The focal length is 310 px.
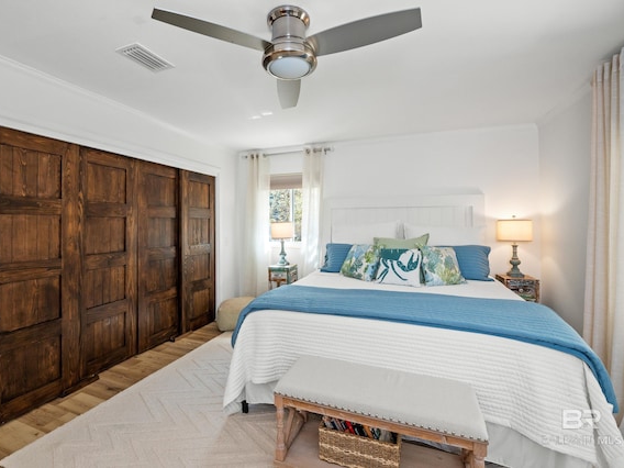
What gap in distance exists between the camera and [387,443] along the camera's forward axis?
1493mm

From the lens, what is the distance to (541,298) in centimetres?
353

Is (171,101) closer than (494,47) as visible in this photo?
No

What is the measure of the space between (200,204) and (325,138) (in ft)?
6.13

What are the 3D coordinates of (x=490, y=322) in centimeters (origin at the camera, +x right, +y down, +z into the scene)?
(97, 48, 171)

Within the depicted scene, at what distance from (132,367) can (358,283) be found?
88.4 inches

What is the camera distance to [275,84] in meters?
2.43

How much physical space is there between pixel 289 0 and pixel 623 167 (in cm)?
225

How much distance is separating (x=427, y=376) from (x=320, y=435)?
0.64 m

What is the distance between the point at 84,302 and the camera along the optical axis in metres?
2.54

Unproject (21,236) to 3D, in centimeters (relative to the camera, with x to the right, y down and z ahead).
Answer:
(-206, 2, 208)

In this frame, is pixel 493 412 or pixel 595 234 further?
pixel 595 234

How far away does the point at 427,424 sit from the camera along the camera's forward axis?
131 cm

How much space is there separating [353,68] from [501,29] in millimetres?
903

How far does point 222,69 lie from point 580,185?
3.12m

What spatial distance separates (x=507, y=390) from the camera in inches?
62.0

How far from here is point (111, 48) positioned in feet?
6.24

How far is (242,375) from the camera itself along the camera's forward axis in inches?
80.6

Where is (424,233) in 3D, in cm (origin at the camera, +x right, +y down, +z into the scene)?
(123, -1, 341)

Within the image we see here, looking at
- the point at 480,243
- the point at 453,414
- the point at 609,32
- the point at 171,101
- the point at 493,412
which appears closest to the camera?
the point at 453,414

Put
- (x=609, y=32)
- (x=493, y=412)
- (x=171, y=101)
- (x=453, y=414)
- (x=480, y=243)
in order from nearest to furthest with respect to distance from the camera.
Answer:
(x=453, y=414) → (x=493, y=412) → (x=609, y=32) → (x=171, y=101) → (x=480, y=243)

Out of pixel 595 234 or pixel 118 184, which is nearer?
pixel 595 234

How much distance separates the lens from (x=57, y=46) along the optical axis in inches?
73.3
